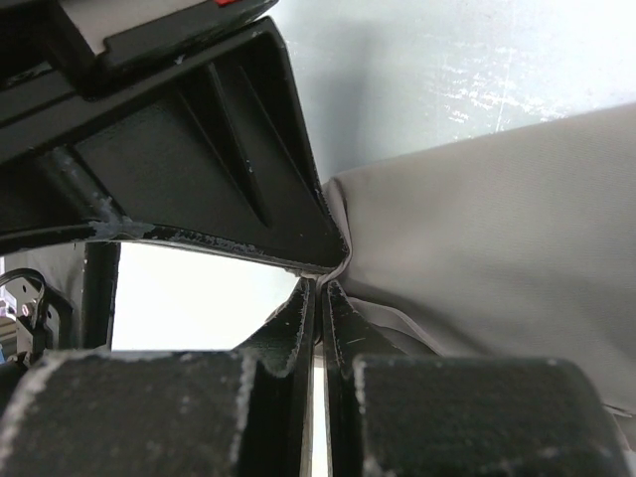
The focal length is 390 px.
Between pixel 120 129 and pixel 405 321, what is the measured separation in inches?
4.18

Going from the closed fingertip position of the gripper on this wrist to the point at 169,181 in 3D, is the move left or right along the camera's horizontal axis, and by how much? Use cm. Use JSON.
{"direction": "left", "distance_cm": 3.5}

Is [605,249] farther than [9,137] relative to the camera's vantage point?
Yes

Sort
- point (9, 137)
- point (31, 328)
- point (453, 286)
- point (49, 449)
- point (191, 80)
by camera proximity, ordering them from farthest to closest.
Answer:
1. point (31, 328)
2. point (453, 286)
3. point (191, 80)
4. point (9, 137)
5. point (49, 449)

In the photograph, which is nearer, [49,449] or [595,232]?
[49,449]

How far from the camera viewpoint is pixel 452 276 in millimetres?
127

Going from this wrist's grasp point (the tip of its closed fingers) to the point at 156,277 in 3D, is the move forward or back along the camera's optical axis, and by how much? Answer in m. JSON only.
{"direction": "forward", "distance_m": 0.072}

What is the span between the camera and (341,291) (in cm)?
12.6

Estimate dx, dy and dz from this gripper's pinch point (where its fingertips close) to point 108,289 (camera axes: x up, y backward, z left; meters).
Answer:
(-0.017, -0.120, 0.148)

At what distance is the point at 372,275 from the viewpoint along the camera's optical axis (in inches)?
5.67

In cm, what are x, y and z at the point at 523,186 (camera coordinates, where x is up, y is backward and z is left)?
(1.6, -11.3, -5.9)

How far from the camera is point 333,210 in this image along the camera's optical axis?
0.484ft

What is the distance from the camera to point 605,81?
9.9 cm

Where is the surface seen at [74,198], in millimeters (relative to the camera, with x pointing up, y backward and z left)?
(8, -74, 48)

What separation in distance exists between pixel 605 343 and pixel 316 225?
3.56 inches

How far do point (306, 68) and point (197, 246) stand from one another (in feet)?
0.281

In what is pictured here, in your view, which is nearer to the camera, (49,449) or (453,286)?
(49,449)

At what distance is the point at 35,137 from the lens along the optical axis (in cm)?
6.6

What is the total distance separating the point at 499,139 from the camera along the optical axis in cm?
11.4

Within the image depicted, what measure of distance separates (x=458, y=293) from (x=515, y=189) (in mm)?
37

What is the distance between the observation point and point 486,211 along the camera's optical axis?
11.9cm

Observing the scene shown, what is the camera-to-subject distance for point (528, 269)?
114mm

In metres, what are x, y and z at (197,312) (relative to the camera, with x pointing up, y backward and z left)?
(-0.038, -0.206, 0.067)

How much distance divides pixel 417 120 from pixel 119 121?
0.287 ft

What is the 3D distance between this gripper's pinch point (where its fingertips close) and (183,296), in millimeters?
97

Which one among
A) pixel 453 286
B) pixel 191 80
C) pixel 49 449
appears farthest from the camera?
pixel 453 286

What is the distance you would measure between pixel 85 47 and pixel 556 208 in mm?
117
